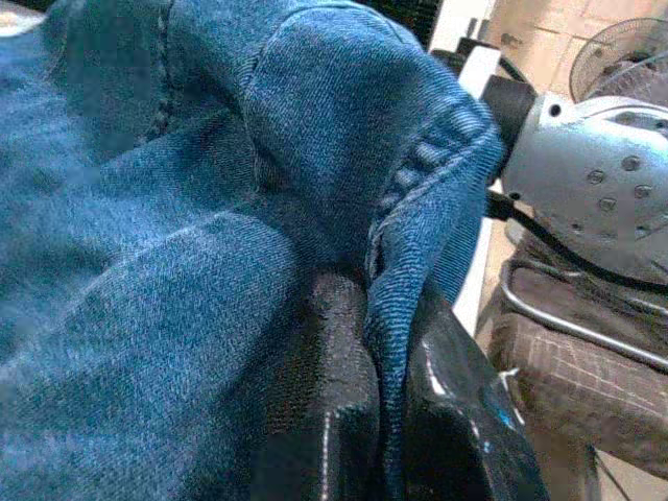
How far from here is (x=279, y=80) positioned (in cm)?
9.4

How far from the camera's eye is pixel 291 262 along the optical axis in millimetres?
99

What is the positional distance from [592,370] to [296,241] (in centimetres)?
71.0

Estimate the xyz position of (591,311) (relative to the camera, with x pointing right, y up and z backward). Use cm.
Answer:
(44.0, -10.5, -72.7)

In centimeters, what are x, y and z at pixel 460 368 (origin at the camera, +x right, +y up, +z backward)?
(1.8, -1.7, -6.2)

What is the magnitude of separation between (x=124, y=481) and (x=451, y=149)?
0.266 feet

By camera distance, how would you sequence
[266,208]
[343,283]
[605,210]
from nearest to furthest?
1. [343,283]
2. [266,208]
3. [605,210]

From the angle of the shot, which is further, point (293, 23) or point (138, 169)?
point (138, 169)

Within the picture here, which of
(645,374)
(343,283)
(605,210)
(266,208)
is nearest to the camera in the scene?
(343,283)

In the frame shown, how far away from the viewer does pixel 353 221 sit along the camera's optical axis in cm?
9.4

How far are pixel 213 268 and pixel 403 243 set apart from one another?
1.74 inches

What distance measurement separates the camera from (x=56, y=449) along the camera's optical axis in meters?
0.07

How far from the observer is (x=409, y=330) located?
6.5 cm

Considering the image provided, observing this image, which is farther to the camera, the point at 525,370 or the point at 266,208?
the point at 525,370

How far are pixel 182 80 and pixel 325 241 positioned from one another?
0.07 m

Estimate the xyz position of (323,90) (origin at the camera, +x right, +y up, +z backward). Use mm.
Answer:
(-3, 35, -91)

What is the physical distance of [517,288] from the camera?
2.498ft

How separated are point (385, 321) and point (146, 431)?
0.05m

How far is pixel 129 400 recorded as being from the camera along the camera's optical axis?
0.253ft

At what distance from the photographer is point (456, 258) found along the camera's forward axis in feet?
0.28

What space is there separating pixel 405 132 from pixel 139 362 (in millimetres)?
67

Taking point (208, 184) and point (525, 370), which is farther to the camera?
point (525, 370)

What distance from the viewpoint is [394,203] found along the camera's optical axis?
7.9 cm
